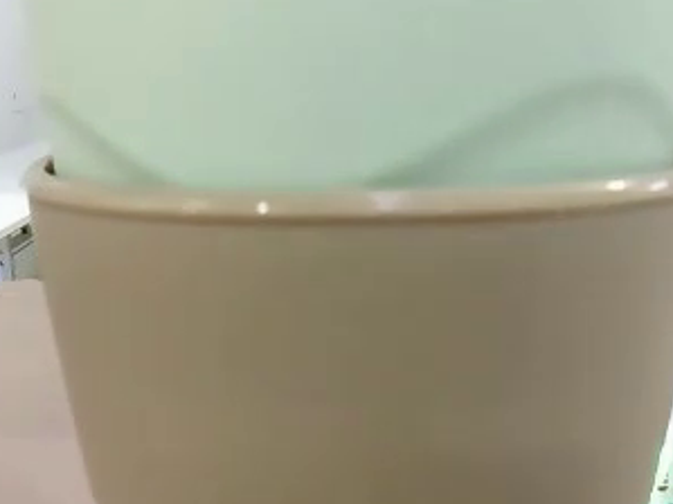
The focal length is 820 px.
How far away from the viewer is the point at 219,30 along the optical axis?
6.3 cm

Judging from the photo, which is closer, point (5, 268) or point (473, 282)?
point (473, 282)

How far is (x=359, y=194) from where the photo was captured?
0.207 ft

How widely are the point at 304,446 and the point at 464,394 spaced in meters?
0.015

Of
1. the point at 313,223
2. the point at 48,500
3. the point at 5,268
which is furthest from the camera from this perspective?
the point at 5,268

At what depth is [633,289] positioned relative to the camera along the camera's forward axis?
0.231ft

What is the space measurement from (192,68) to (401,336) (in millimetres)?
28

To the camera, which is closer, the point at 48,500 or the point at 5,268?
the point at 48,500

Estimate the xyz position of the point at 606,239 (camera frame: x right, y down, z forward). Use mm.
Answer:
(23, -1, 67)

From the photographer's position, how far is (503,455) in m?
0.071

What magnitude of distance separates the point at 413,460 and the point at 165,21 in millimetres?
43

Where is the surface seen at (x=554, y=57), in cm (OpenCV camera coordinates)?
(1.8, -1.6, 6.5)

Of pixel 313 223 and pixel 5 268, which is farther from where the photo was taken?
pixel 5 268

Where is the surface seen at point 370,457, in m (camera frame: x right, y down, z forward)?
(0.003, 0.018, 0.069)

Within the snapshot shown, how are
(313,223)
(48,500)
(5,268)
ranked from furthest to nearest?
(5,268) → (48,500) → (313,223)

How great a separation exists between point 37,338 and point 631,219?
81.1 cm

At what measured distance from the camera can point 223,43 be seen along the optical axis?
0.064 metres

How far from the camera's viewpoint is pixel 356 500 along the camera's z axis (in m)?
0.071

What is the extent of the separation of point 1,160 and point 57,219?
268.2 cm

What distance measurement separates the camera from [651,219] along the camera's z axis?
6.9 centimetres

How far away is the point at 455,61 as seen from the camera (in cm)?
6.3

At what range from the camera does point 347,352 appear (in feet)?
0.218
